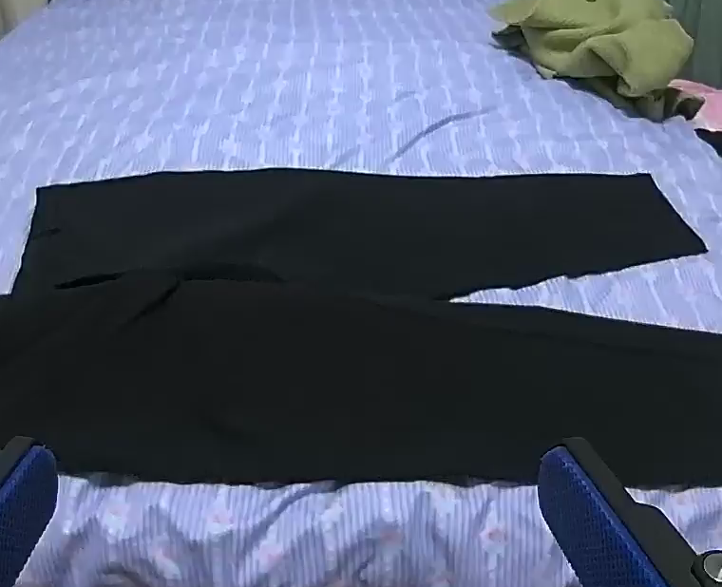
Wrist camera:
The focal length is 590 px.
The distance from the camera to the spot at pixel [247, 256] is 674 mm.
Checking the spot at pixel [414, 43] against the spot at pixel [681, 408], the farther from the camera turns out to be the spot at pixel [414, 43].
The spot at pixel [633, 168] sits 857 mm from the camera.
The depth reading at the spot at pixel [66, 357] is 547 mm.
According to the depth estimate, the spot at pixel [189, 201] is 749 mm from the camera.
